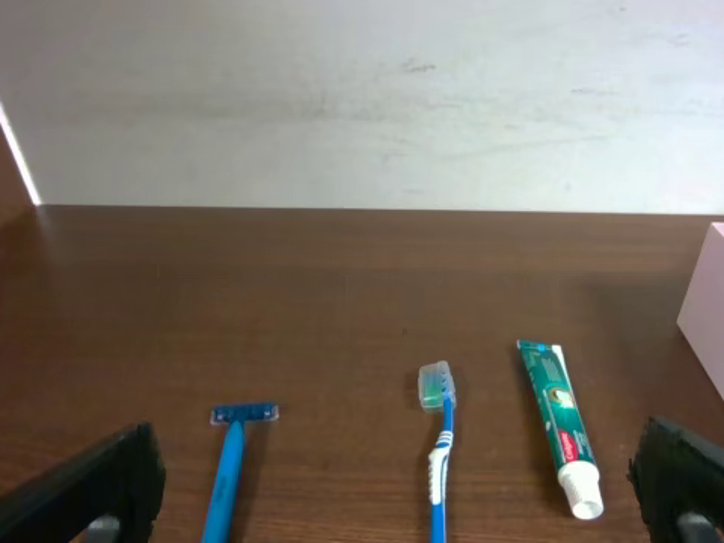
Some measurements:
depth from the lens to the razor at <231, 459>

11.2 inches.

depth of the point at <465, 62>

21.0 inches.

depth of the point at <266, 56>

22.3 inches.

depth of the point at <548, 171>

22.8 inches.

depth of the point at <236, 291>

18.8 inches.

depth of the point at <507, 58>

20.6 inches.

